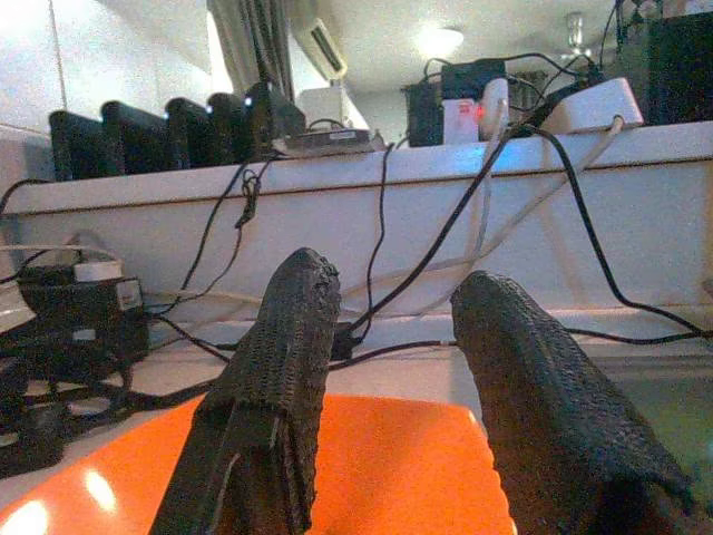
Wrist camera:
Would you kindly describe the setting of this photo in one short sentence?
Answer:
It is an indoor room with electronic devices and cables along a white ledge.
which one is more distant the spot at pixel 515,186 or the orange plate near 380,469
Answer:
spot at pixel 515,186
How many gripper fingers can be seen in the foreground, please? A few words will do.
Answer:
Two gripper fingers
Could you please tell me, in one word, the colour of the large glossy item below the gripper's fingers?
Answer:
Orange
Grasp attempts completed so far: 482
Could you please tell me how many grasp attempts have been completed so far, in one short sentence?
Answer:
So far, 482 grasp attempts have been completed.
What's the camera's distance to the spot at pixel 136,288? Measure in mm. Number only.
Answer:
572
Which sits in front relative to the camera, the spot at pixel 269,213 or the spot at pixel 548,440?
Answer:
spot at pixel 548,440
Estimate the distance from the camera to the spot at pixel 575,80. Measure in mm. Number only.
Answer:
498
